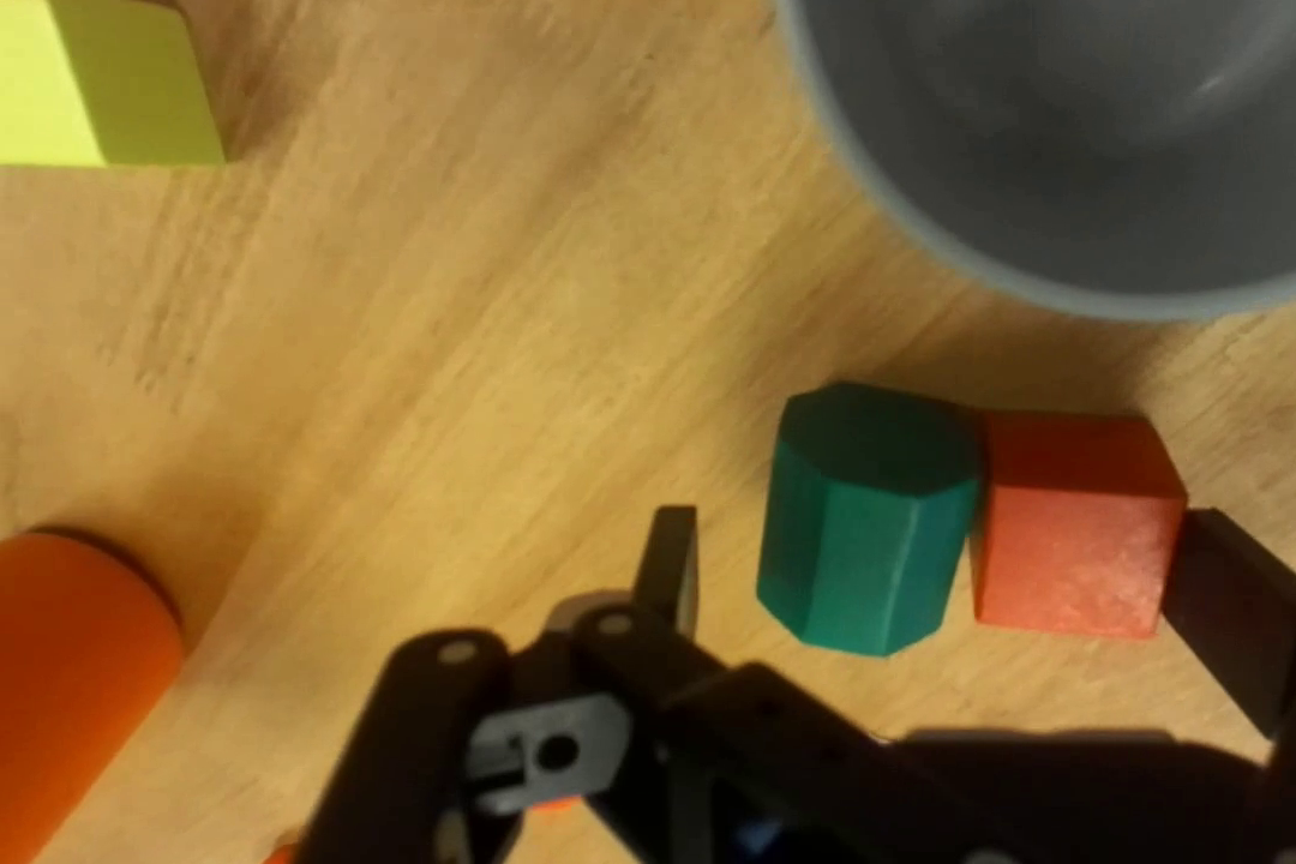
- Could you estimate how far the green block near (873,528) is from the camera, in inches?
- 5.9in.
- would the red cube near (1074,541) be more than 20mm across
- Yes.
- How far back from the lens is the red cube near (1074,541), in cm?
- 15.2cm.
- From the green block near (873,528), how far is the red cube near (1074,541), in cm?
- 3.5cm.
